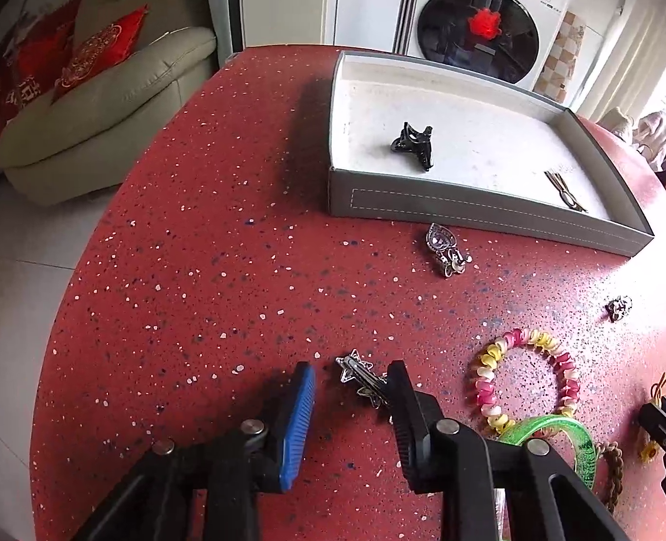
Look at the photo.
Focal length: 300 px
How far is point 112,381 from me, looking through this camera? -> 0.126 m
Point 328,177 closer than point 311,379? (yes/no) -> no
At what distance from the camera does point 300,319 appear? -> 0.147 m
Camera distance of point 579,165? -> 0.239 m
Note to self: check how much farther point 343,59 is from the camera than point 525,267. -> 0.091 m
